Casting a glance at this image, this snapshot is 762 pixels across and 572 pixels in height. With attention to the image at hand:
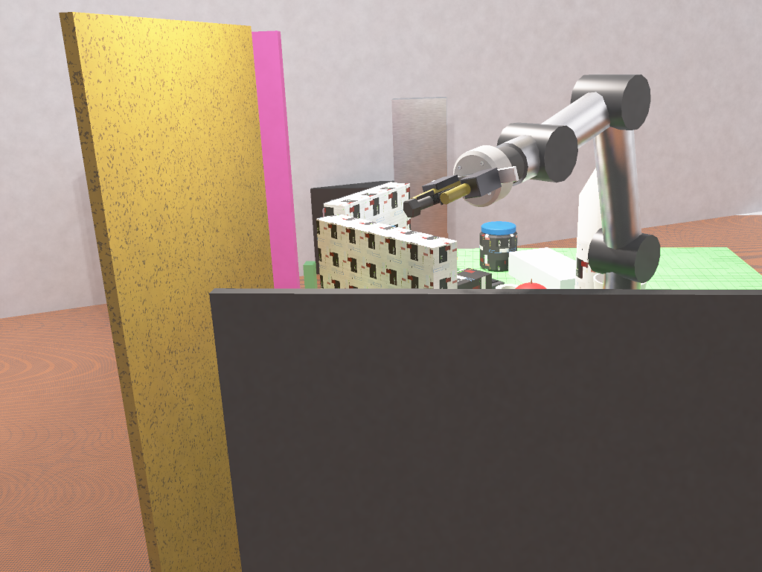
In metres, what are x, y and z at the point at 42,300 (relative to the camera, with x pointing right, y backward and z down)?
(-1.904, -4.105, 0.082)

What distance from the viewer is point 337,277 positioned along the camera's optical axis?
1.323 meters

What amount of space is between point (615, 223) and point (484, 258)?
2.035 ft

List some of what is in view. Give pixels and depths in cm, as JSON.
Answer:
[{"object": "bolt", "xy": [420, 204], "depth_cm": 80.5}]

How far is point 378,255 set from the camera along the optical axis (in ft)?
3.993

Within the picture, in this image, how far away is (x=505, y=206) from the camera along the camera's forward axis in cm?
496.2

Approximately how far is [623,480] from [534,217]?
426.4 centimetres

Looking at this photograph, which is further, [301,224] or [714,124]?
[714,124]

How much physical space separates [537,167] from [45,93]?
359.2 cm

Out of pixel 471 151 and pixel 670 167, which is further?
pixel 670 167

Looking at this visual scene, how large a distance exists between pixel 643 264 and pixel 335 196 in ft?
11.360

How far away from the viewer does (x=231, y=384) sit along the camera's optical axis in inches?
37.69

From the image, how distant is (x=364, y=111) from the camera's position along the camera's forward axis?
14.556 feet

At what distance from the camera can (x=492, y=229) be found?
1.655 m

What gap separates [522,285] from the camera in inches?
53.56

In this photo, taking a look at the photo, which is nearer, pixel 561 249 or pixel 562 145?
pixel 562 145

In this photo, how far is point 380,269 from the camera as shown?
1.221m

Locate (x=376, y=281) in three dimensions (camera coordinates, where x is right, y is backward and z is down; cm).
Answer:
(-0.7, -123.6, -0.8)
